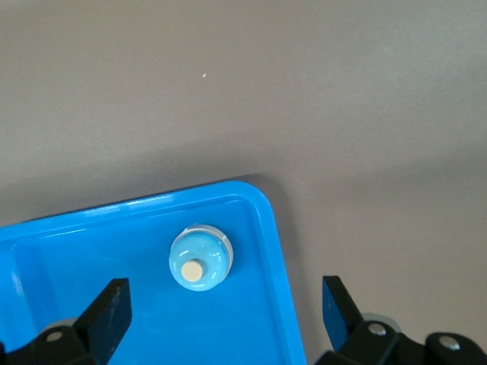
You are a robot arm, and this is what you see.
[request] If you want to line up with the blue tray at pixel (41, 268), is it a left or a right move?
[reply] Left
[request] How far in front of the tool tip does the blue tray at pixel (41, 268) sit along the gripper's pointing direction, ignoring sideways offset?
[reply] Approx. 20.0 centimetres
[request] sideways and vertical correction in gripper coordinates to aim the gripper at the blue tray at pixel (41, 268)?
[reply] Left: 22.3 centimetres / down: 8.3 centimetres
